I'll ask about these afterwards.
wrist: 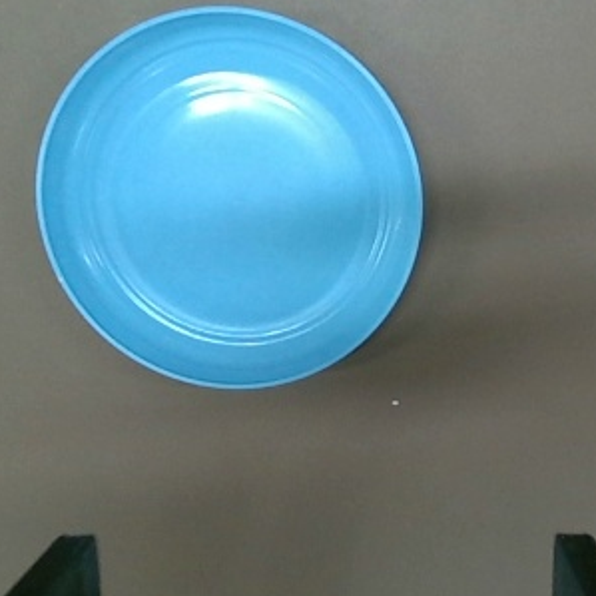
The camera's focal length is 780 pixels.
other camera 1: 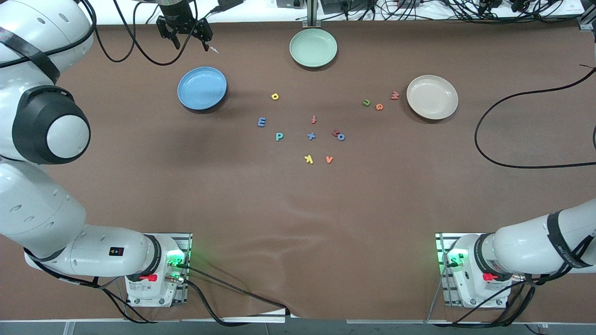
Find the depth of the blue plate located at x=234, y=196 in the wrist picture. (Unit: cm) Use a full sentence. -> The distance from the camera to the blue plate located at x=234, y=196 in the wrist picture is 41.2 cm.
